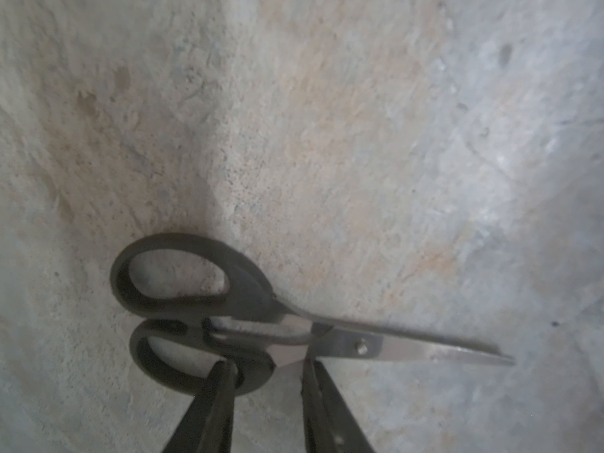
<question>In its own camera frame, must the tool tip rise or drop to point straight at the long scissors near <183, 318>?</question>
<answer>up</answer>
<question>Tell me the along-axis distance from the gripper's tips to the long scissors near <183, 318>.</question>
<answer>0.5 centimeters</answer>
<question>Is the long scissors near <183, 318> on the left or right of the gripper as seen in the photo?</question>
<answer>left</answer>
